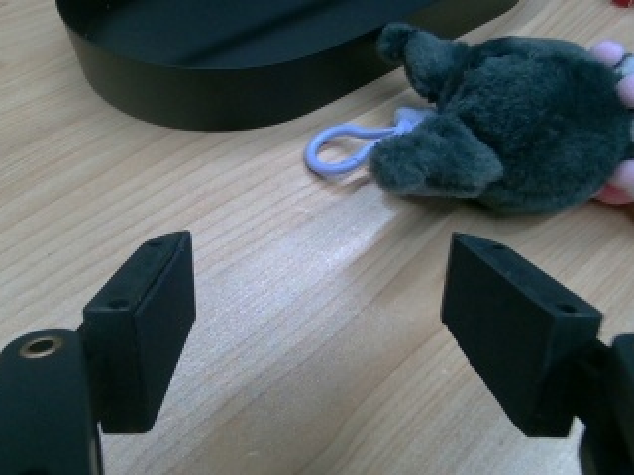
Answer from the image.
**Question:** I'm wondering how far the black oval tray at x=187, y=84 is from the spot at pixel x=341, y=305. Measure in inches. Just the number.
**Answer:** 4.2

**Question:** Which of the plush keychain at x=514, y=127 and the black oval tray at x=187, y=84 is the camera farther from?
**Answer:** black oval tray

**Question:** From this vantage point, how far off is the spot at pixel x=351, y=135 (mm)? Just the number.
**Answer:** 182

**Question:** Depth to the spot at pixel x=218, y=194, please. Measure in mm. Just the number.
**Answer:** 165

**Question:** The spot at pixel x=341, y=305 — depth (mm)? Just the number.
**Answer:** 142

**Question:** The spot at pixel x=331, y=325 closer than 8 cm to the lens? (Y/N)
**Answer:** N

